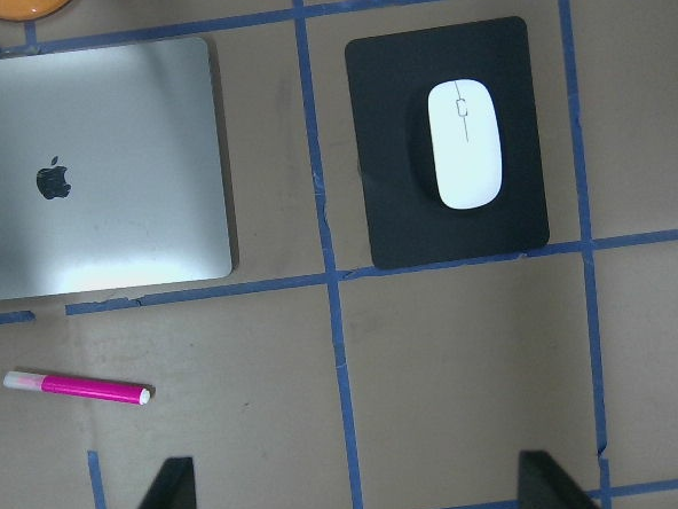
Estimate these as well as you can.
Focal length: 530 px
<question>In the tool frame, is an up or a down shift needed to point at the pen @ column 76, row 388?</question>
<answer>For pointing at the pen @ column 76, row 388, the required vertical shift in the gripper frame is down.</answer>
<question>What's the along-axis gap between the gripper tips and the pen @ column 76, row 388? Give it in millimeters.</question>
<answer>329 millimeters along the approach axis.</answer>
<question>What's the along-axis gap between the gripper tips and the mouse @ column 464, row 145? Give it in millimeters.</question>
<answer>320 millimeters along the approach axis.</answer>
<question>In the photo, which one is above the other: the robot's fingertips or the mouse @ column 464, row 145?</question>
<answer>In the photo, the mouse @ column 464, row 145 is above the robot's fingertips.</answer>
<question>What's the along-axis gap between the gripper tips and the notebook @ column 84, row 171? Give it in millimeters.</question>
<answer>339 millimeters along the approach axis.</answer>
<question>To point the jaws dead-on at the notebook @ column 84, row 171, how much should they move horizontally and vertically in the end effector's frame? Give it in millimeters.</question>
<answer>The gripper should go 222 millimeters to the left and 114 millimeters up.</answer>
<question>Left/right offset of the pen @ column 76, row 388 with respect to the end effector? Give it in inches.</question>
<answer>Close to 9.3 inches to the left.</answer>
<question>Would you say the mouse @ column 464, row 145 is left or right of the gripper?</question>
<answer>Confirmed: right.</answer>
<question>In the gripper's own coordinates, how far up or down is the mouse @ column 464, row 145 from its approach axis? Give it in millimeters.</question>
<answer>The gripper's vertical error to the mouse @ column 464, row 145, expressed in its own frame, is 135 millimeters up.</answer>
